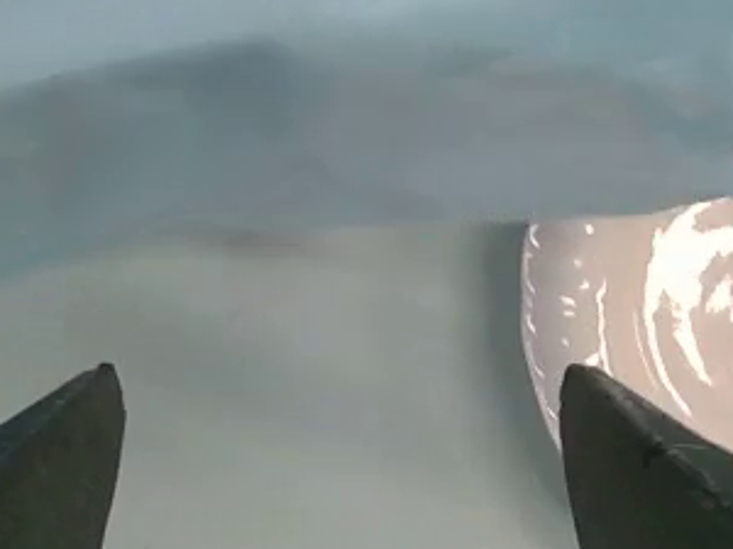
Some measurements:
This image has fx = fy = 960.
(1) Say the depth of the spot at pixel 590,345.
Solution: 13.4 in
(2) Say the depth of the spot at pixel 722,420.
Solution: 13.8 in
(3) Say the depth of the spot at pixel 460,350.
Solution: 14.1 in
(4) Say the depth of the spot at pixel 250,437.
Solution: 13.7 in
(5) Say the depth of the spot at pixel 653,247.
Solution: 14.2 in
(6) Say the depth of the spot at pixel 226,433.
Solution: 13.7 in
